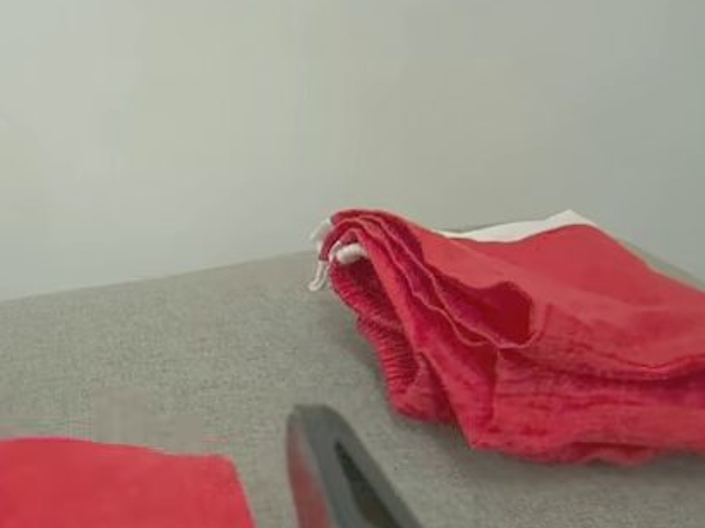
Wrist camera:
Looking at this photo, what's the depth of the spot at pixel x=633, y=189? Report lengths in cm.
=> Looks like 73.0 centimetres.
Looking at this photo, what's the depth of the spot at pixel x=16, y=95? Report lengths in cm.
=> Looks like 56.1 centimetres.
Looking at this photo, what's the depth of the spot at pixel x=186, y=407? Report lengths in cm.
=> Looks like 31.9 centimetres.
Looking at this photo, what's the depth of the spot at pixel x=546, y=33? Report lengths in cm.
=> Looks like 66.8 centimetres.
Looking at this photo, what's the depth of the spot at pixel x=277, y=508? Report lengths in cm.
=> Looks like 26.1 centimetres.
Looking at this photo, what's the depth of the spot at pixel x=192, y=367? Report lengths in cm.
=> Looks like 34.9 centimetres.
